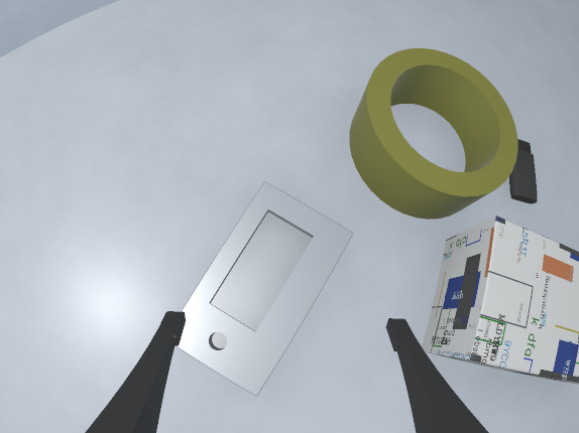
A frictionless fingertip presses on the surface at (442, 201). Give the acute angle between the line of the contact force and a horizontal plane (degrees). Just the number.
0
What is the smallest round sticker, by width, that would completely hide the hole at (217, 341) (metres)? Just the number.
0.01
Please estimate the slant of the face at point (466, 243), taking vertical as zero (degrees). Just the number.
0
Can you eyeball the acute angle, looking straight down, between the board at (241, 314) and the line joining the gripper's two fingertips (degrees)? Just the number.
61
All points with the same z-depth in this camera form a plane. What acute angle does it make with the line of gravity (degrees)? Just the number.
74
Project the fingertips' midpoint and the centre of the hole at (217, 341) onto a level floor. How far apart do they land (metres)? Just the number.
0.04
